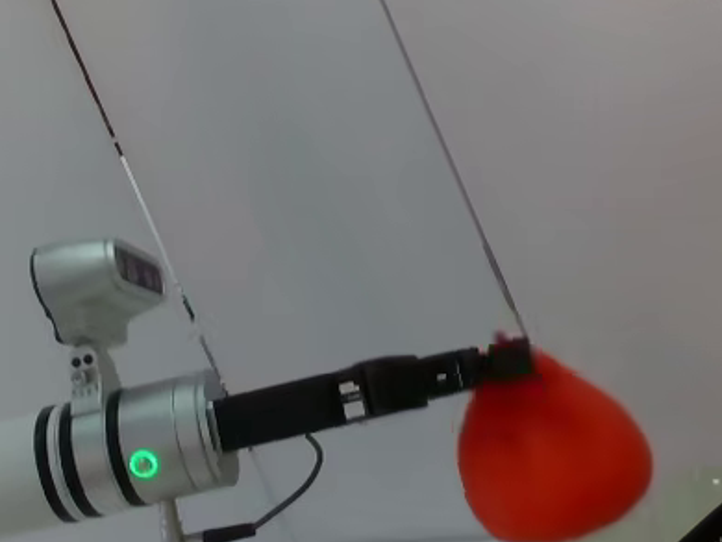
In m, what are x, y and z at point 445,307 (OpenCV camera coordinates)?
(0.062, 0.027, 0.824)

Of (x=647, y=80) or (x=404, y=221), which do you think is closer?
(x=647, y=80)

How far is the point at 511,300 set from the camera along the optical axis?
775 mm

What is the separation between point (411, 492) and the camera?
3.044ft

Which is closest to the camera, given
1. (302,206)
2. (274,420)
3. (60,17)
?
(274,420)

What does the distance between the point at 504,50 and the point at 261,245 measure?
0.335 metres

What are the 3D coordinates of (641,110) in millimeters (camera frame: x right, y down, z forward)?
(159, -92, 650)

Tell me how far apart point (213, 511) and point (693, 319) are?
0.554 m

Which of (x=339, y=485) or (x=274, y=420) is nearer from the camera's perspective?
(x=274, y=420)

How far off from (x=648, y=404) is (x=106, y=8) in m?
0.605

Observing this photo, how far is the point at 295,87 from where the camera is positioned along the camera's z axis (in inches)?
34.02

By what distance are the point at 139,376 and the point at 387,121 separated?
394mm

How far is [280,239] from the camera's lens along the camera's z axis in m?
0.944

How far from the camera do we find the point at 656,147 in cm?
65.1

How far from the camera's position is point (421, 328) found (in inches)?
33.49

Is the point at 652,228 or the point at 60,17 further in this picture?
the point at 60,17

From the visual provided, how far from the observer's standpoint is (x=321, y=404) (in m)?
0.503

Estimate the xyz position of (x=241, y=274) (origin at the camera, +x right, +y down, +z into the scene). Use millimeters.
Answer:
(-107, 3, 1003)

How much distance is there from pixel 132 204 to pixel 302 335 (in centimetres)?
23.7

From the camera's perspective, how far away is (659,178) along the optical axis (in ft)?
2.152

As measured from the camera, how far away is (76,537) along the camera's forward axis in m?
0.986

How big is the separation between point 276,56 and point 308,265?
0.569ft

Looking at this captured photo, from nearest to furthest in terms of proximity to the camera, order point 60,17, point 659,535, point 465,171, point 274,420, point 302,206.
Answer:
1. point 274,420
2. point 659,535
3. point 465,171
4. point 302,206
5. point 60,17
